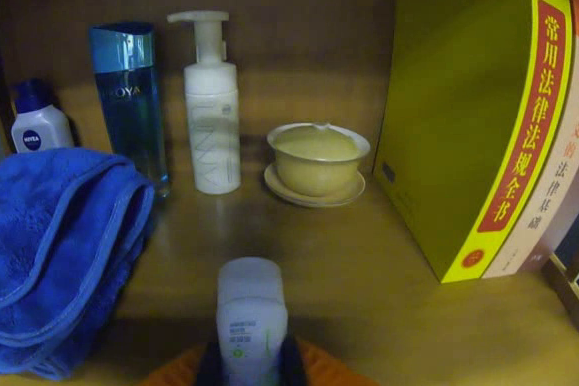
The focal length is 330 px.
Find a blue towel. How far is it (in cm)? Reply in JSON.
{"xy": [29, 249], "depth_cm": 14.3}
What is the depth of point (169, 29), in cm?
23.4
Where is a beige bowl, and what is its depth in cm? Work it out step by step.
Pixel: (322, 149)
Edges: (276, 160), (360, 160)
Apparent size = 360 − 276 = 84 px
Real size ≈ 6.7 cm
Depth = focal length × real size / apparent size = 330 × 6.7 / 84 = 26.3 cm
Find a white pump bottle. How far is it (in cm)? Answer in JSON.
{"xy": [211, 74], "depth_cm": 23.2}
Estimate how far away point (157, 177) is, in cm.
28.3
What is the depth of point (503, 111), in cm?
12.6
